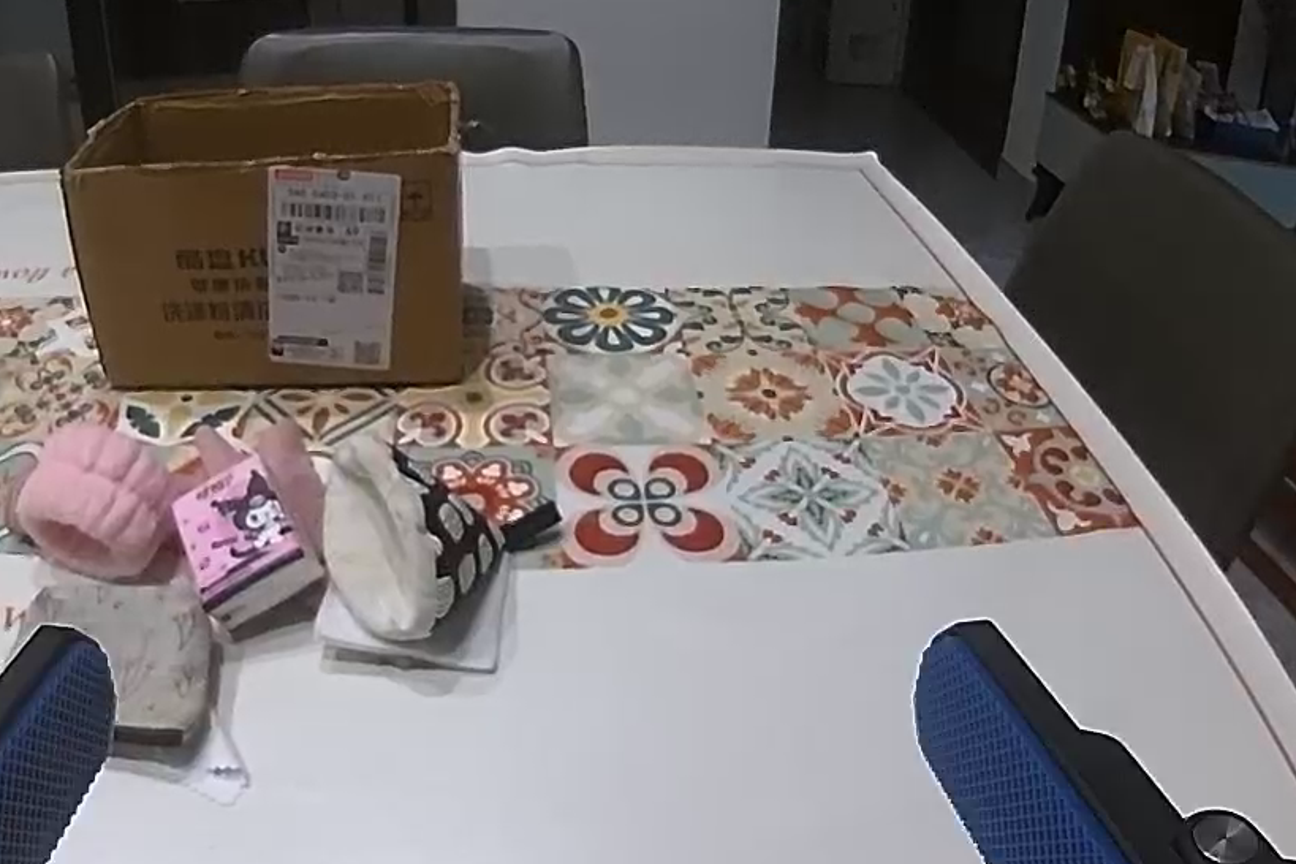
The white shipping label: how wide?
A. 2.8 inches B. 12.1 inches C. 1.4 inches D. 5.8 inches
A.
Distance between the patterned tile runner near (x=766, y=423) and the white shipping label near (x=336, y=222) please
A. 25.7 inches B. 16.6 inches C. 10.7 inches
C.
